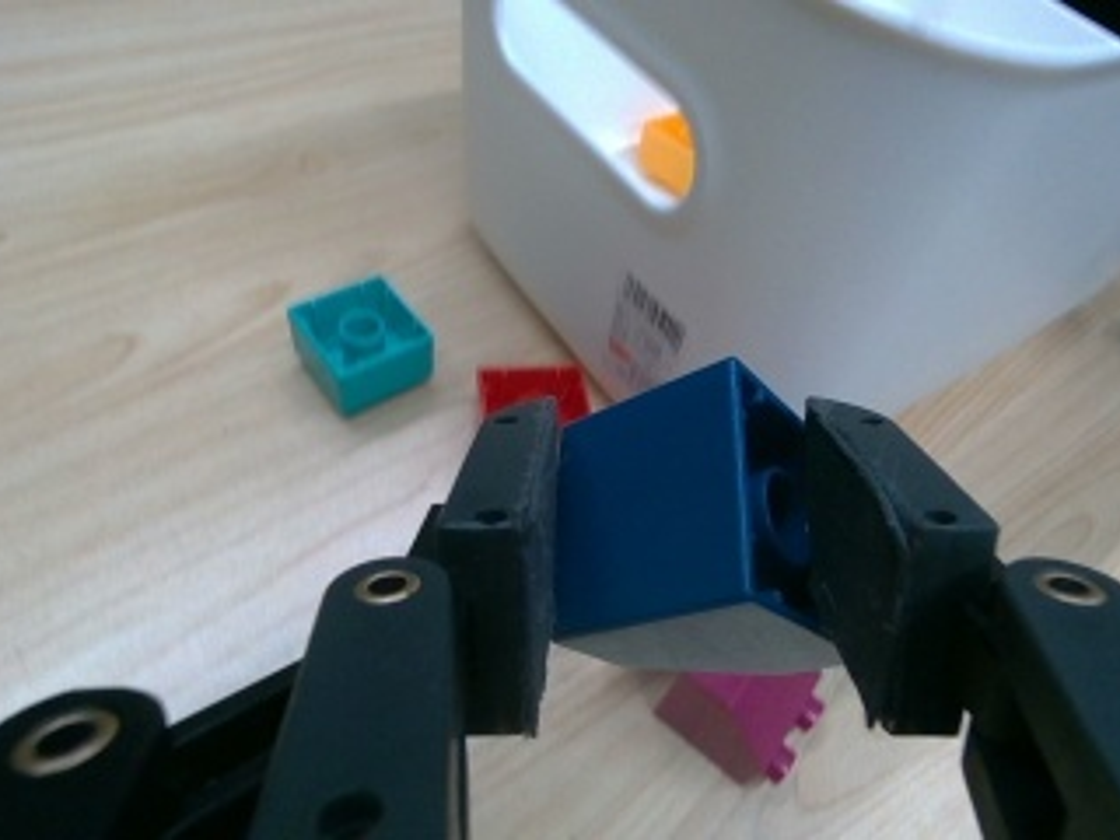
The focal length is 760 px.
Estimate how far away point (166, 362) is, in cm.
23.2
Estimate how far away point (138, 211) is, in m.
0.267
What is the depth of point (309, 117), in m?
0.318
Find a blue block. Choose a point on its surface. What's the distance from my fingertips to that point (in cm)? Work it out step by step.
Where the fingertips would meet: at (670, 471), depth ≈ 11.4 cm
Blue block: at (365, 344), depth ≈ 22.5 cm
Forward = object depth − fingertip depth = 22.5 − 11.4 = 11.1 cm
Right of the fingertips ≈ -8.1 cm
Down from the fingertips ≈ -3.0 cm
Straight-line distance = √(forward² + right² + down²) = √(11.1² + (-8.1)² + (-3.0)²) = 14.1 cm
